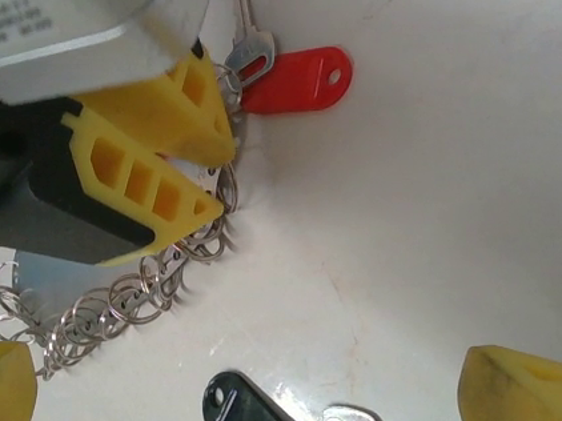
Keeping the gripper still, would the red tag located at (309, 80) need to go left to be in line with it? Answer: yes
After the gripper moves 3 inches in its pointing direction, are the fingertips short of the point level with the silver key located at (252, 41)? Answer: yes
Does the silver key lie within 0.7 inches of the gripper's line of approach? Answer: no
